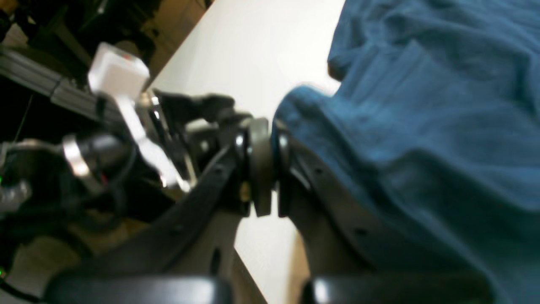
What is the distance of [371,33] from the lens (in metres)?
0.255

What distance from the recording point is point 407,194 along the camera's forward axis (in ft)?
0.615

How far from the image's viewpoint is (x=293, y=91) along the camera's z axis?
0.280m

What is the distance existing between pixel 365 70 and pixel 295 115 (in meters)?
0.088

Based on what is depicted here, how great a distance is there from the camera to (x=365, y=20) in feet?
0.867

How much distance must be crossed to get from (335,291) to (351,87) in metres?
0.238

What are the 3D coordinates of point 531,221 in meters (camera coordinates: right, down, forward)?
(0.164, 0.043, 0.142)

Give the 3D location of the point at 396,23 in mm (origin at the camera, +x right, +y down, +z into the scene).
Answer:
(133, -136, 242)

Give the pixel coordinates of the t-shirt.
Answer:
[422, 106]

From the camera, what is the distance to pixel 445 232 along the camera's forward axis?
168 mm

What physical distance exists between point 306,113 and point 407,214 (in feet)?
0.461

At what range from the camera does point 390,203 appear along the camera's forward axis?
0.622 ft

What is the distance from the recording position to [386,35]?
24.8 cm

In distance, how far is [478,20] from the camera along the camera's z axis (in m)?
0.203

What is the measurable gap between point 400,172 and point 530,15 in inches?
6.83
